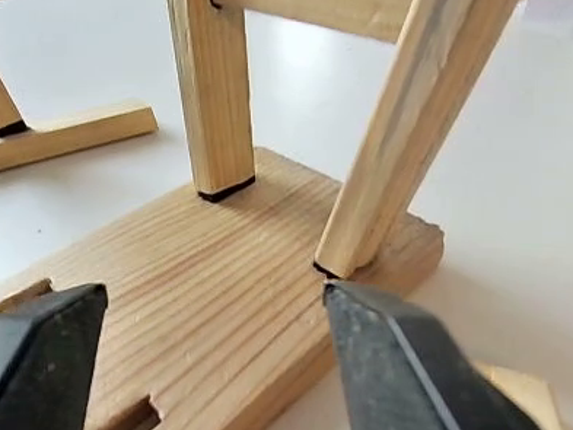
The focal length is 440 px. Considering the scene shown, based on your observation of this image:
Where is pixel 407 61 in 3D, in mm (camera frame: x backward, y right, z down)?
(-146, 36, -45)

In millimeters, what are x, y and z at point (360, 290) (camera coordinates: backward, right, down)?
(-95, 16, 16)

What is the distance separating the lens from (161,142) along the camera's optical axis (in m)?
0.349

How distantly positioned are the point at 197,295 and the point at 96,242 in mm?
68

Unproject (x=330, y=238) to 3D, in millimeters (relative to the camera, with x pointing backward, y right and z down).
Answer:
(-192, 18, 10)

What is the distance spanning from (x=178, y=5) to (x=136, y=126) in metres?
0.159

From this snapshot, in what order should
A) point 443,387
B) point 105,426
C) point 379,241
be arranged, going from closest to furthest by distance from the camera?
1. point 443,387
2. point 105,426
3. point 379,241

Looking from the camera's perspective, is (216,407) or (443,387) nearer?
(443,387)

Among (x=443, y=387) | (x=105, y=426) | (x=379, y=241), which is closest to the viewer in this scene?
(x=443, y=387)

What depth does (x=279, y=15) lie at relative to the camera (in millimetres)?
186

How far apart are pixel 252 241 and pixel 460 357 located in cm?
15.7

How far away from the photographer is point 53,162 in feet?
1.064

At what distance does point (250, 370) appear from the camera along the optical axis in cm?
16.0

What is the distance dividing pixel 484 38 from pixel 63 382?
14.1 centimetres

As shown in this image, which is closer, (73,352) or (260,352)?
(73,352)

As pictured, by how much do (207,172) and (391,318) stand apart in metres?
0.179

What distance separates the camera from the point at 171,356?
163 mm

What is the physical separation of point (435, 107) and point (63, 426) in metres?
0.136

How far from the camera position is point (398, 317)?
2.99 inches

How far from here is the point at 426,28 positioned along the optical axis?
14.0 centimetres

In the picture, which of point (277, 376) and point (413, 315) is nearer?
point (413, 315)

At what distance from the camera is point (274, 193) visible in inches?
9.95

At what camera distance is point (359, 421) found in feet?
0.273
